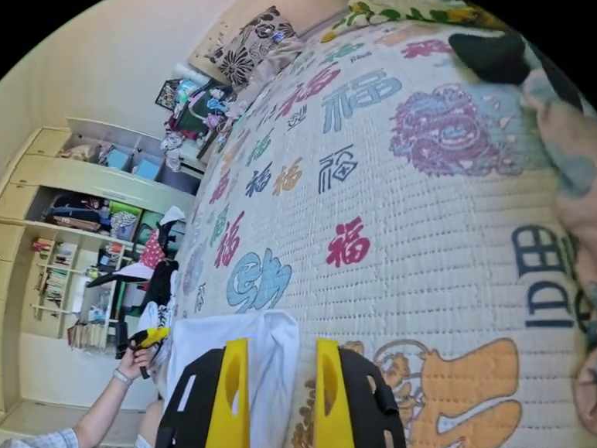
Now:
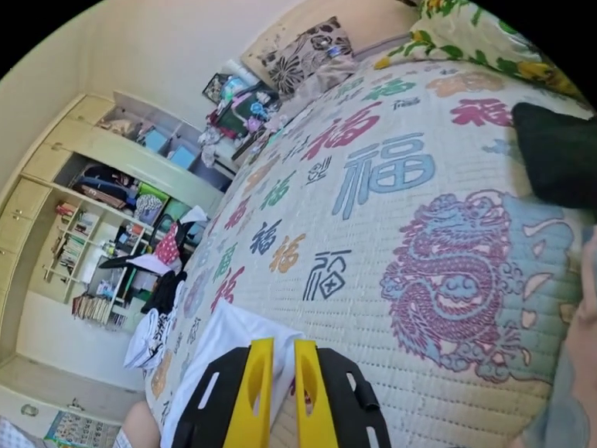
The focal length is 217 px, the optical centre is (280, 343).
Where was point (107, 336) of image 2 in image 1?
[108, 361]
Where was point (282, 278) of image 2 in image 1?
[290, 193]
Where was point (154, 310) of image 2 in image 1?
[152, 303]
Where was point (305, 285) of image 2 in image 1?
[317, 183]
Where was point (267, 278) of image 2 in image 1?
[273, 202]
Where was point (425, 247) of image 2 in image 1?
[416, 121]
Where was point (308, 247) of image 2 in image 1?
[308, 162]
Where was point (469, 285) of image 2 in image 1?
[459, 129]
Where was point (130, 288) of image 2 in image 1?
[121, 307]
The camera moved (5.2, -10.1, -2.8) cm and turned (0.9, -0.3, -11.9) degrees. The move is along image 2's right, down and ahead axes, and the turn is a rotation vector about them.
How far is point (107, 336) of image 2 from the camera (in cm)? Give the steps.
In image 1: (108, 361)
Lens distortion: too large to triangulate
Depth ≈ 222.6 cm
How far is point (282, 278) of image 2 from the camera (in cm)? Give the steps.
In image 1: (290, 193)
Lens distortion: too large to triangulate
Depth ≈ 27.7 cm
